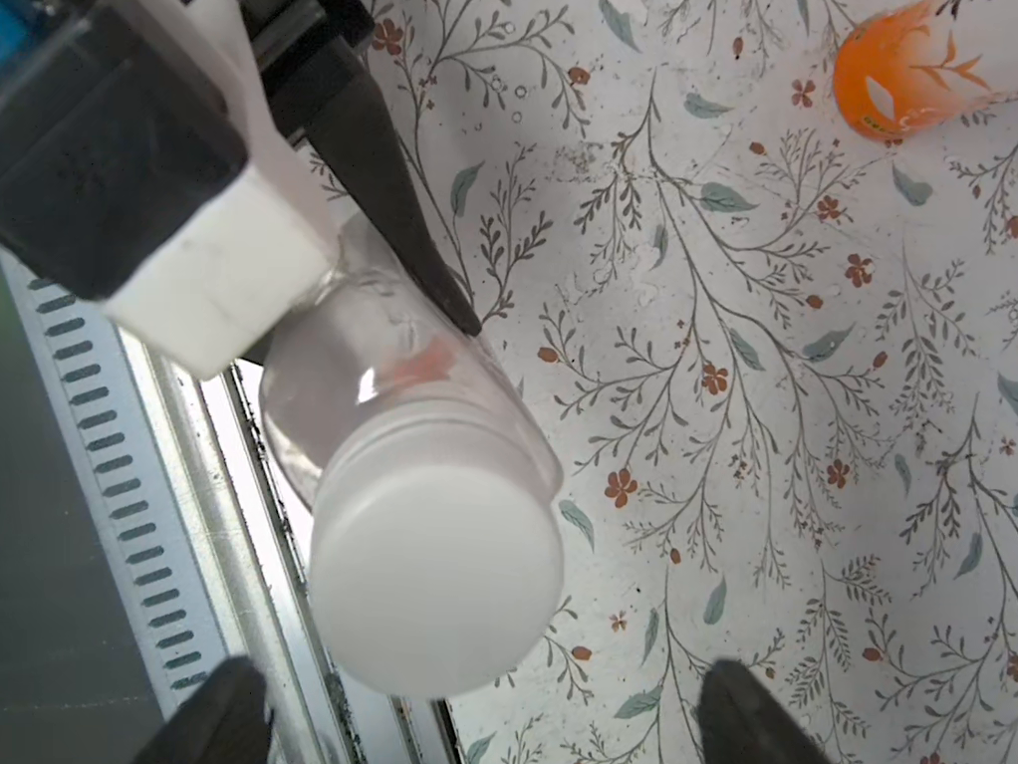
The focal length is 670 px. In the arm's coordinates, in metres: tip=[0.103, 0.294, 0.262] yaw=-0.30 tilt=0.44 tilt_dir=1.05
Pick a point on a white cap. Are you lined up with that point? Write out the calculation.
White cap: pixel (433, 531)
Spot straight below the gripper: (481, 672)
Offset right in the image ≈ -0.008 m
Offset up in the image ≈ 0.023 m
Image right, in the arm's axes = (cos(yaw), sin(yaw)) = (cos(-0.30), sin(-0.30)) = (0.955, -0.296)
Image up, in the arm's axes = (-sin(yaw), cos(yaw)) = (0.296, 0.955)
Move = offset right * image right + offset up * image up = -0.008 * (0.955, -0.296) + 0.023 * (0.296, 0.955) = (-0.001, 0.024) m
Goal = tip + move = (0.103, 0.294) + (-0.001, 0.024) = (0.102, 0.318) m
Distance to move = sqrt((-0.001)^2 + 0.024^2) = 0.024 m
Lined up (within 0.02 m)? 0.024 >= 0.02, so no
